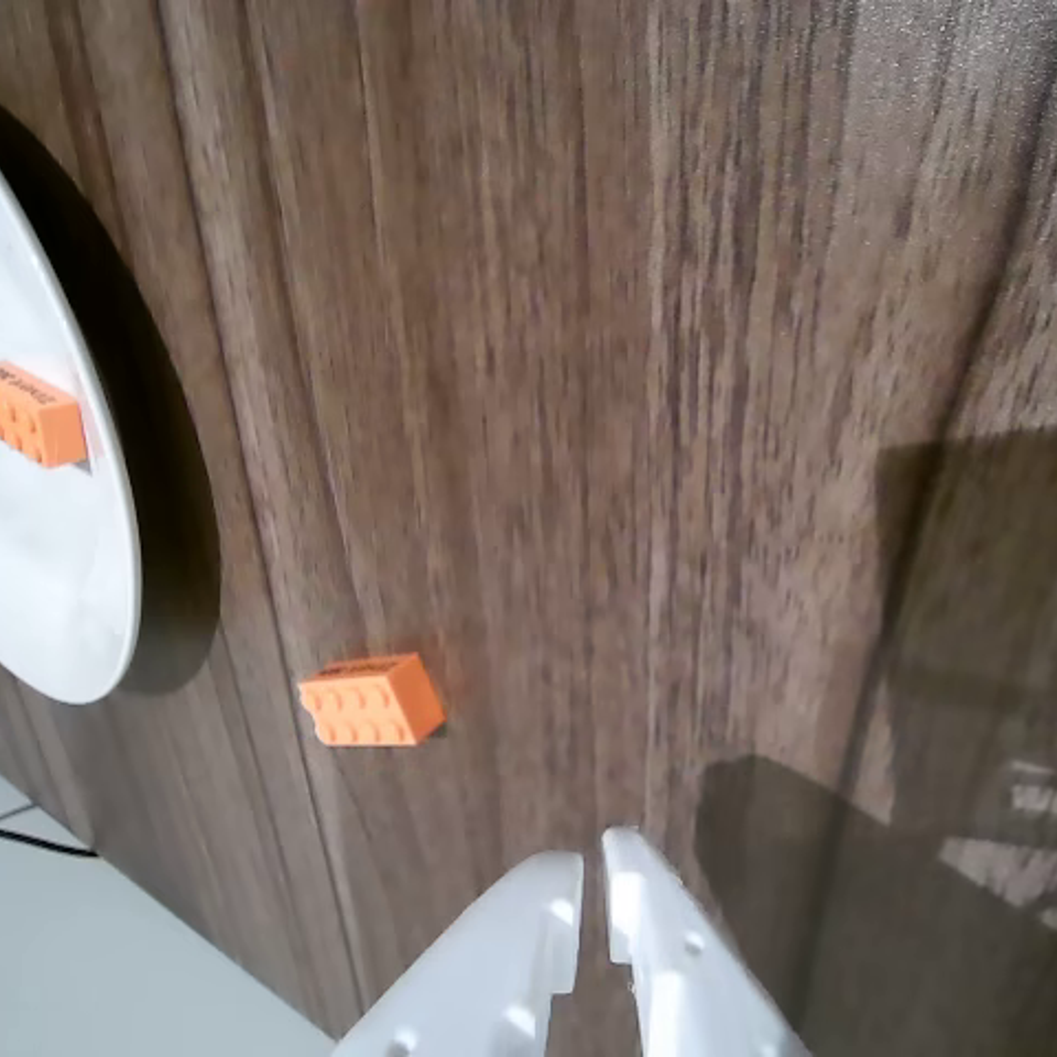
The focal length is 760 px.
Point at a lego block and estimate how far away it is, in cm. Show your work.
Location: (377, 699)
Opposite edges: (366, 659), (376, 744)
Size in the image = √((376 − 366)² + (744 − 659)²) = 86 px
Actual size ≈ 2.0 cm
Distance from the camera = focal length × actual size ÷ size in the image = 760 × 2.0 ÷ 86 = 17.7 cm
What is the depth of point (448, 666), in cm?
17.1
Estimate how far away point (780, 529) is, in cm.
11.3
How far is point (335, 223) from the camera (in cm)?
14.1
